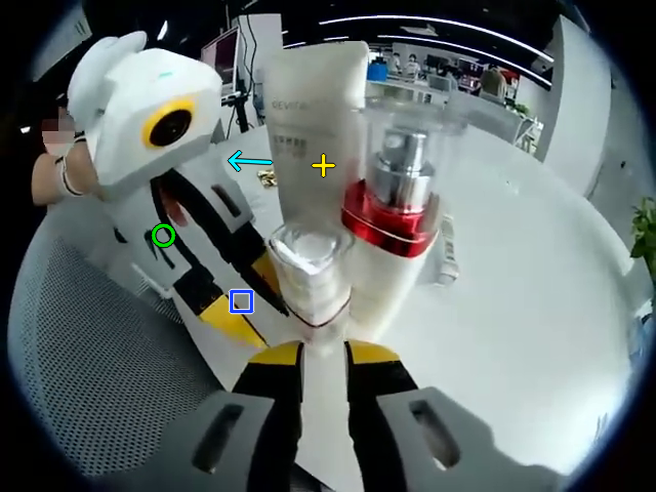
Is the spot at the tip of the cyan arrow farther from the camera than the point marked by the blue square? Yes
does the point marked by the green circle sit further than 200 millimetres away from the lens No
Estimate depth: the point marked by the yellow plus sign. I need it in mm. 87
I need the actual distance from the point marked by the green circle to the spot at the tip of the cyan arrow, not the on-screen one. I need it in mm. 400
